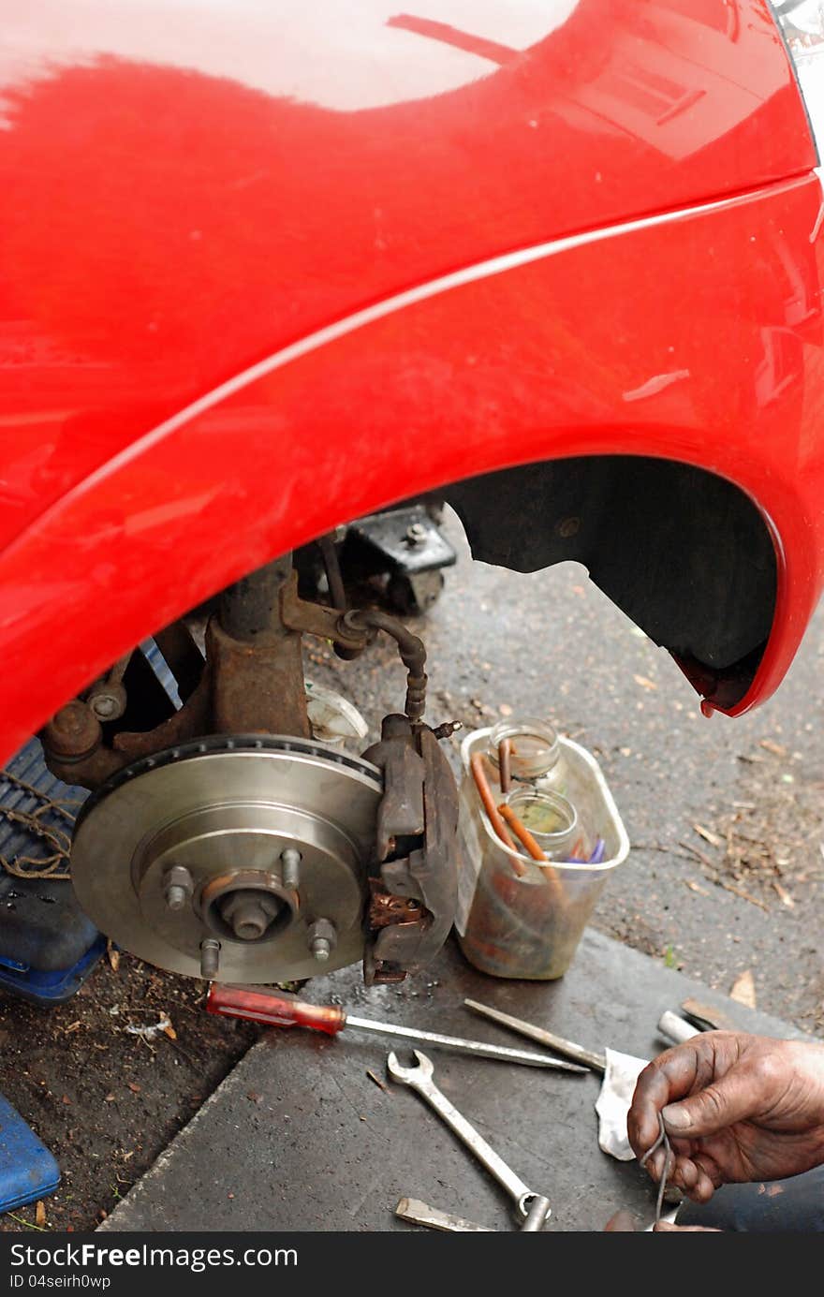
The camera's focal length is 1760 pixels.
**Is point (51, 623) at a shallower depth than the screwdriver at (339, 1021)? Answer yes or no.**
Yes.

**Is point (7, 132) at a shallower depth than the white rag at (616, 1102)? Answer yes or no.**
Yes.

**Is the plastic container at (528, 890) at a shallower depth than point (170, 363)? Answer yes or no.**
No.

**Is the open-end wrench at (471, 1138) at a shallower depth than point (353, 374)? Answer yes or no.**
No.

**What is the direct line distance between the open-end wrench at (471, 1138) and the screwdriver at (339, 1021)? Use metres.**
0.143m.

